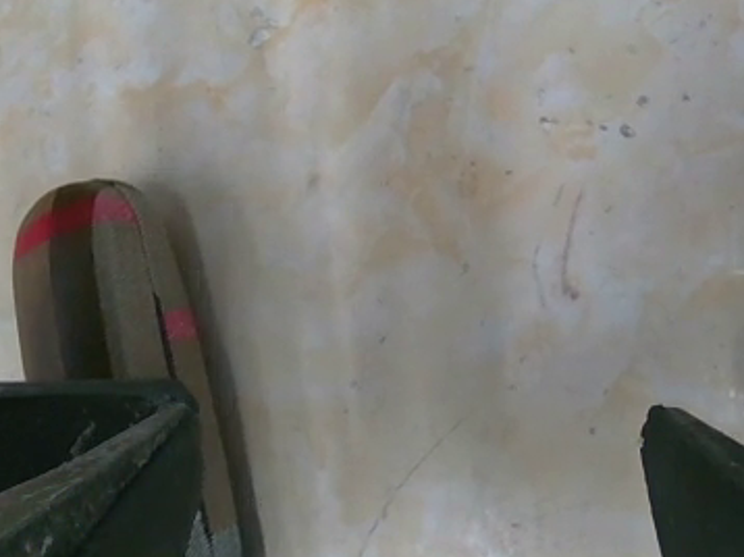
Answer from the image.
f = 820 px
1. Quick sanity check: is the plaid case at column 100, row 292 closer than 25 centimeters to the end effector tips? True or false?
true
